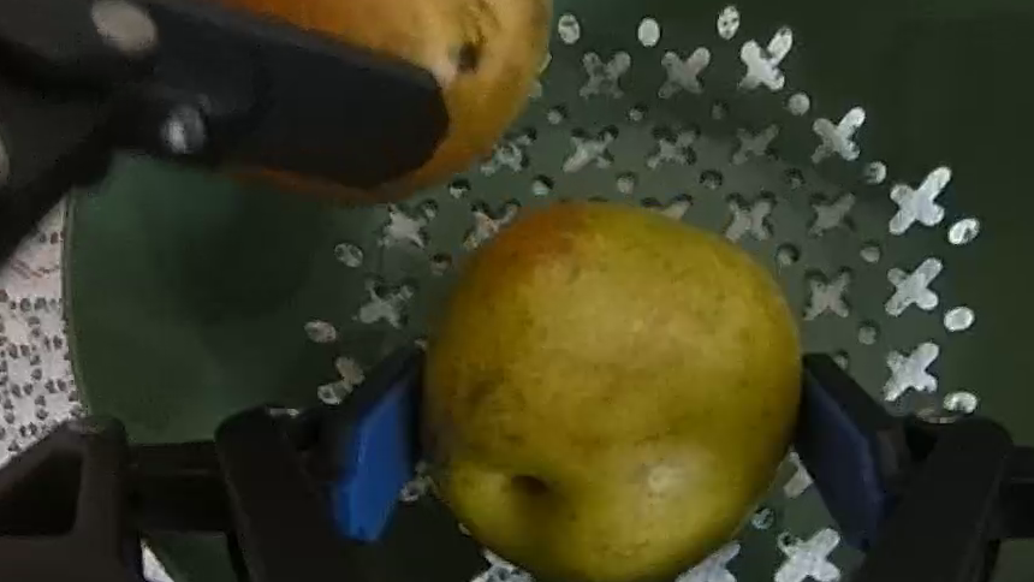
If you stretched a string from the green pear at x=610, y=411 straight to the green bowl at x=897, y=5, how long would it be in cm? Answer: 13.3 cm
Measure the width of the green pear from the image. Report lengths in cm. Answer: 5.1 cm
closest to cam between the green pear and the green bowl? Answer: the green pear
